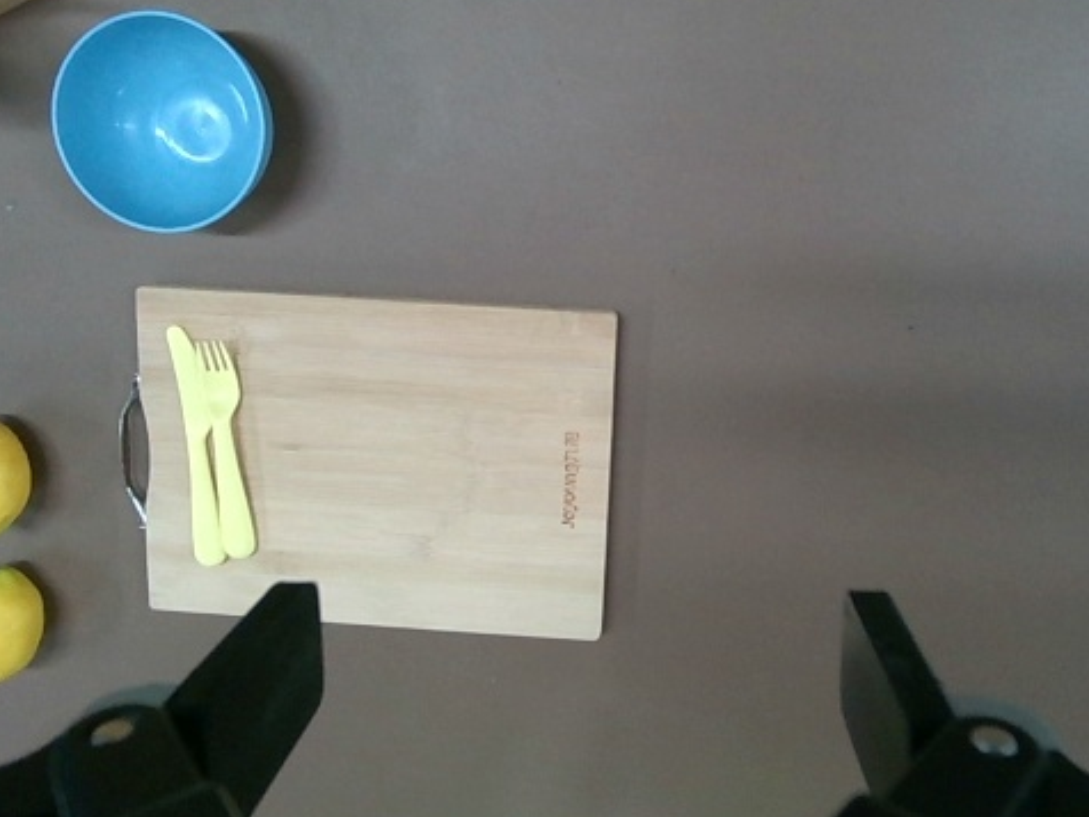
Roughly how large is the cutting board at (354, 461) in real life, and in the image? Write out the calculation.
Real size ≈ 32.2 cm
Edges: (150, 450), (607, 476)
Apparent size = sqrt((607 - 150)^2 + (476 - 450)^2) = 458 px
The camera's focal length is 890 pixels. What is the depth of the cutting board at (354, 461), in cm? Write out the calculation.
Distance = focal length * real size / apparent size = 890 * 32.2 / 458 = 62.6 cm
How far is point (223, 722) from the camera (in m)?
0.116
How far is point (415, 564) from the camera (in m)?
0.626
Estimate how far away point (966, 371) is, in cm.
61.0
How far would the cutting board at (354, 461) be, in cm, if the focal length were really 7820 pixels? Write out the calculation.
Distance = focal length * real size / apparent size = 7820 * 32.2 / 458 = 549.8 cm
